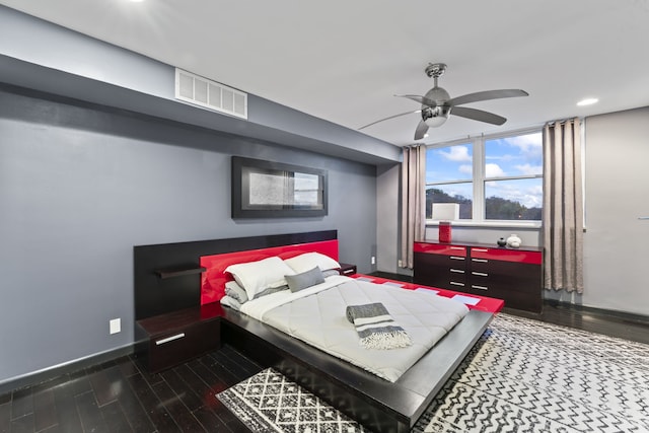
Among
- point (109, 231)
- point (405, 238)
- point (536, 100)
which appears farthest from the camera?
point (405, 238)

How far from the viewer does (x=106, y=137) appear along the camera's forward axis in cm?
245

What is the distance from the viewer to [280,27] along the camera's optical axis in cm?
183

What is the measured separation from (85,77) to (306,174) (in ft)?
8.68

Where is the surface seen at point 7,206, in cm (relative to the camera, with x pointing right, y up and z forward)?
(-231, 7, 202)

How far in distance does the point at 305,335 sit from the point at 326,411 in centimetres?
50

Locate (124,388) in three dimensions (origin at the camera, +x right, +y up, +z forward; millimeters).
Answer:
(-1496, -1287, 2070)

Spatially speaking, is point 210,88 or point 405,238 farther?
point 405,238

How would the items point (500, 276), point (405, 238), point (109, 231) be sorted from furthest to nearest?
point (405, 238), point (500, 276), point (109, 231)

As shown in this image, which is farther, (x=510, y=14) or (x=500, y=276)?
(x=500, y=276)

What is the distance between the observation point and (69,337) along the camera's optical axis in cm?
227

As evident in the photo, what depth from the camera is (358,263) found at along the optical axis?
17.3ft

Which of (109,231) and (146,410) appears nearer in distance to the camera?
(146,410)

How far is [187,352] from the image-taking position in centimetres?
242

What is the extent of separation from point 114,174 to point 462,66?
3.17 m

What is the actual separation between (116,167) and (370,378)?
2.71m

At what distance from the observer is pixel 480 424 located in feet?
5.62

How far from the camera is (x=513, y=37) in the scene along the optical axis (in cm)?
193

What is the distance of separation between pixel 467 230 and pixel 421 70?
10.2ft

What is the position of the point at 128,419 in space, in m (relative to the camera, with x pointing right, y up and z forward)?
(-1.26, -1.30, 1.78)

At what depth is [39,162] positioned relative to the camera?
2.14 metres

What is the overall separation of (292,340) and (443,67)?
2.53 metres

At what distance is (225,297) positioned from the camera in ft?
9.80
